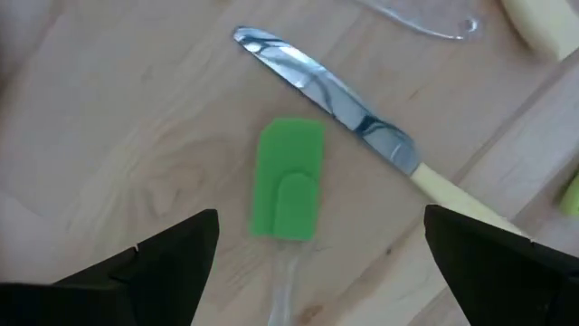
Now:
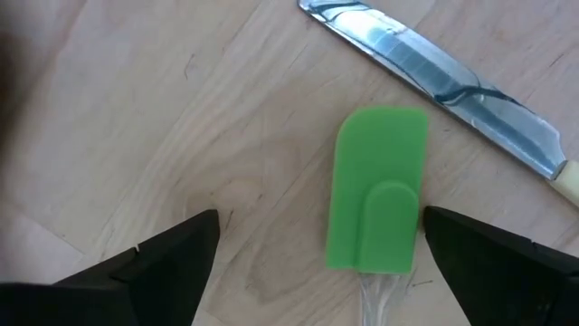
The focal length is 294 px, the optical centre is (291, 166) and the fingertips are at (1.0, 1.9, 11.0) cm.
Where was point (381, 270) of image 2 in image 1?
[290, 237]
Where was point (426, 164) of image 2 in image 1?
[325, 160]
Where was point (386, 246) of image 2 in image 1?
[293, 220]
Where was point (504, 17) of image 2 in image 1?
[383, 60]
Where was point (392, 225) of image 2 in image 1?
[297, 205]
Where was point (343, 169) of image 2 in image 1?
[262, 161]
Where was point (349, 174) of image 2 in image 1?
[267, 165]
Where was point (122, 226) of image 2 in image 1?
[88, 201]
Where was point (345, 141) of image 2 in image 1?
[264, 144]
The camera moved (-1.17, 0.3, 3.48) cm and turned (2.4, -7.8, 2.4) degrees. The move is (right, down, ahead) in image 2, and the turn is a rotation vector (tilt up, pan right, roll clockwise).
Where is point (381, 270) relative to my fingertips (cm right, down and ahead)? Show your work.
Match in image 1: (290, 237)
Lens distortion: small
With the camera's turn undone = (290, 237) rotated by (-2.4, 7.8, -2.4) degrees = (334, 250)
Disparity in x = 334 - 381 = -47 px
Pixels from centre = 334 - 291 = 43 px
Depth = (focal length * move right - pixels from centre * move ahead) / disparity = (294 * (-1.17) - 43 * 3.48) / (-47) = (-343.98 - 149.64) / (-47) = -493.62 / (-47) = 10.5 cm
Right of the camera = (x - centre x) * depth / focal length = (381 - 291) * 10.5 / 294 = 3.2 cm
Down from the camera = (y - centre y) * depth / focal length = (270 - 166) * 10.5 / 294 = 3.7 cm
Offset = (right, down, depth) - fingertips = (3.2, 3.7, 10.5) - (1.0, 1.9, 11.0) = (2.2, 1.8, -0.5) cm
Between the fingers? maybe
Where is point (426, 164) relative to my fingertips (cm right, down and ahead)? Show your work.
Match in image 1: (325, 160)
Lens distortion: small
With the camera's turn undone = (325, 160) rotated by (-2.4, 7.8, -2.4) degrees = (366, 170)
Disparity in x = 366 - 426 = -60 px
Pixels from centre = 366 - 291 = 75 px
Depth = (focal length * move right - pixels from centre * move ahead) / disparity = (294 * (-1.17) - 75 * 3.48) / (-60) = (-343.98 - 261) / (-60) = -604.98 / (-60) = 10.1 cm
Right of the camera = (x - centre x) * depth / focal length = (426 - 291) * 10.1 / 294 = 4.6 cm
Down from the camera = (y - centre y) * depth / focal length = (164 - 166) * 10.1 / 294 = -0.1 cm
Offset = (right, down, depth) - fingertips = (4.6, -0.1, 10.1) - (1.0, 1.9, 11.0) = (3.6, -2.0, -0.9) cm
Between the fingers? no
